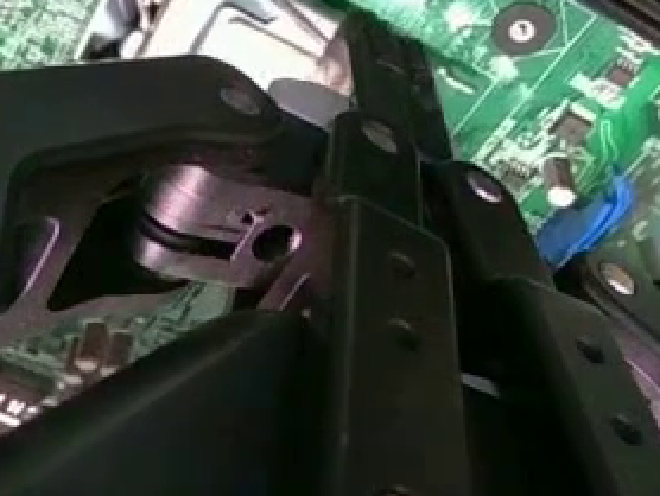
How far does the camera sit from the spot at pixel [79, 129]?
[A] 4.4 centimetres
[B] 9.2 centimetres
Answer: B
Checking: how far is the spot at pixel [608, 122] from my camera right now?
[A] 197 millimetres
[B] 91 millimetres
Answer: A
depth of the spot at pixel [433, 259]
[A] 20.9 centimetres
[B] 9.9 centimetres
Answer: B
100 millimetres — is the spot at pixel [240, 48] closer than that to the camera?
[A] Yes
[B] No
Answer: B
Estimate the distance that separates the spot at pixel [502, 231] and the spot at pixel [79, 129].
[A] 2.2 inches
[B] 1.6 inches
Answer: A
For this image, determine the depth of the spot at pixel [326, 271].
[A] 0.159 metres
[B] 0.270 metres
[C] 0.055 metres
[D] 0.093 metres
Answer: D
